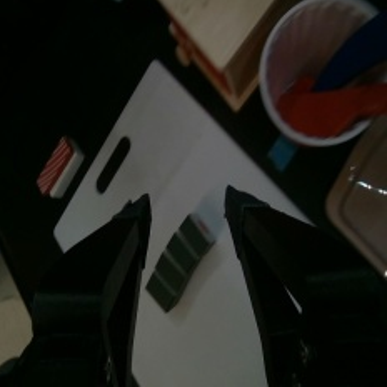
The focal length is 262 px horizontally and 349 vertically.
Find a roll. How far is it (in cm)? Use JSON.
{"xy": [182, 264], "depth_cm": 30.6}
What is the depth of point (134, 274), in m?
0.12
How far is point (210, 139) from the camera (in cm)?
33.9
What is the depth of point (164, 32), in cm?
38.1
